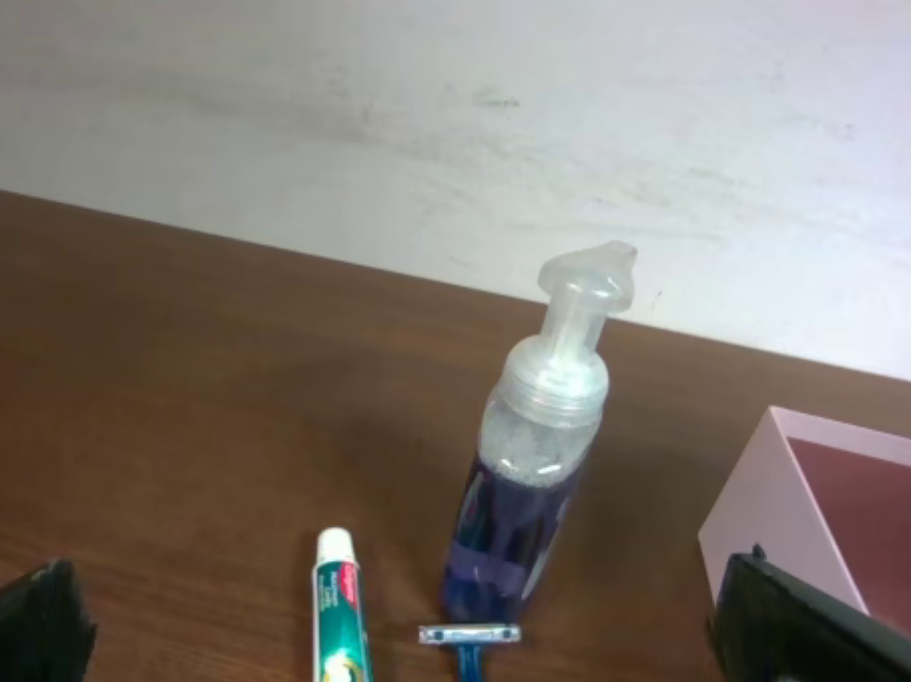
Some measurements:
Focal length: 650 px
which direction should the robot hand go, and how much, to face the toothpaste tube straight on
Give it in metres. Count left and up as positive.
0.023, -0.145
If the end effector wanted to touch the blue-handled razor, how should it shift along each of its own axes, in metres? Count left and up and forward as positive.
-0.027, -0.163, 0.133
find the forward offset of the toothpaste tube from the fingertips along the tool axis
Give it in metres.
0.104
